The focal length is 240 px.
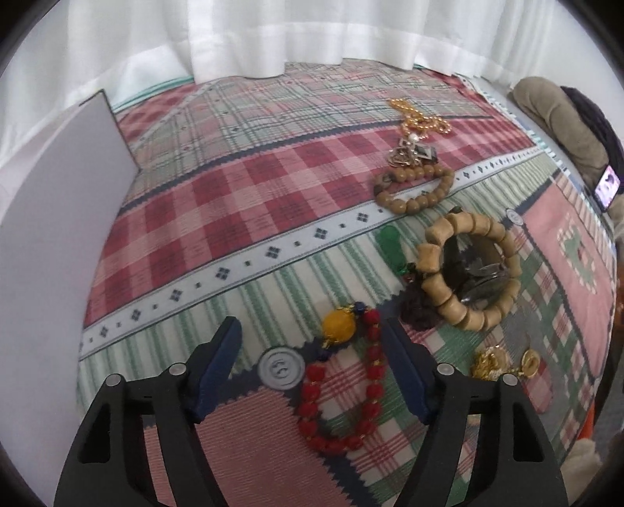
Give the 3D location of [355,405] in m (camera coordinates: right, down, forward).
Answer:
(0.023, 0.076, 0.106)

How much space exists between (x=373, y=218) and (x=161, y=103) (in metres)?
0.36

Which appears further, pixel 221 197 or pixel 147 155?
pixel 147 155

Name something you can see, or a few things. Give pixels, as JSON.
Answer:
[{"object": "white box", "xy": [58, 234]}, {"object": "phone", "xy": [607, 187]}, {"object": "large wooden bead bracelet", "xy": [468, 269]}, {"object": "smaller wooden bead bracelet", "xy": [413, 187]}, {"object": "gold bead chain", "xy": [421, 116]}, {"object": "red bead bracelet", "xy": [343, 394]}]

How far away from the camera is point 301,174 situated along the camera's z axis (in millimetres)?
180

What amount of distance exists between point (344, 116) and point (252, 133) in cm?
10.4

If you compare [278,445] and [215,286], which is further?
[215,286]

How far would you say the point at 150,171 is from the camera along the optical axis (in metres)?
0.18

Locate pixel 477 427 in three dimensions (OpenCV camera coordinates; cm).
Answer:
(10.4, 10.5, 9.3)

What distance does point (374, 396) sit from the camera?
0.11 metres

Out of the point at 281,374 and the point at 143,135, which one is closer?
the point at 281,374

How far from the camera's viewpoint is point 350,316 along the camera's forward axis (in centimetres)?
12.0

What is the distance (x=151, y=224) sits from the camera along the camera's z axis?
6.05 inches

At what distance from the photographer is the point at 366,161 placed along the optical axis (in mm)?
192

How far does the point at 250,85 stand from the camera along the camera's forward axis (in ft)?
0.90

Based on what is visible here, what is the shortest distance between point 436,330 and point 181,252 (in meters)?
0.17

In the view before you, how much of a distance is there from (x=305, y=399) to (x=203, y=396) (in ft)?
0.19

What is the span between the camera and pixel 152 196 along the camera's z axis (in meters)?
0.17
